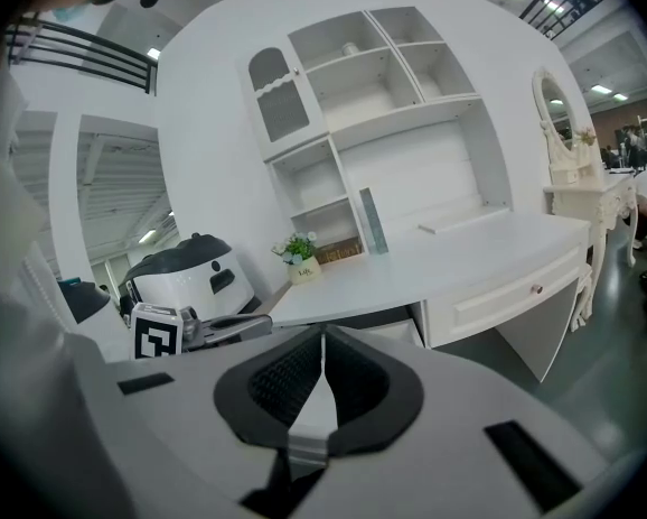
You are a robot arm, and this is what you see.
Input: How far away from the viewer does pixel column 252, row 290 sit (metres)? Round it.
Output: approximately 0.94m
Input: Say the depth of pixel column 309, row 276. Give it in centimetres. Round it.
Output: approximately 60cm
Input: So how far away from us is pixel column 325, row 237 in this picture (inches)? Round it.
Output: approximately 36in
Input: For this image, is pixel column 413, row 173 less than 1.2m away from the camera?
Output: yes
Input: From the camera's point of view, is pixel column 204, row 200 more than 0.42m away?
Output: yes
